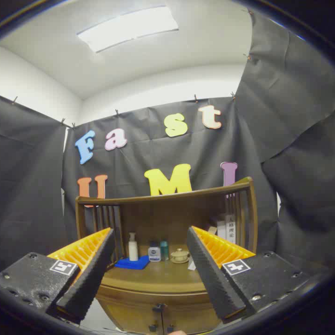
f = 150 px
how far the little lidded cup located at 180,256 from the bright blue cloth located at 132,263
227 millimeters

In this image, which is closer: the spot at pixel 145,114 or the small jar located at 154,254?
the small jar located at 154,254

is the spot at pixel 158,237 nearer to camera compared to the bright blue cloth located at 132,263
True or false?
false

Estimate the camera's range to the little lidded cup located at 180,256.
554 millimeters

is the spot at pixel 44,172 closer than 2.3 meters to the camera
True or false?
true

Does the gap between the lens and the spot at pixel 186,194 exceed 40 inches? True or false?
false

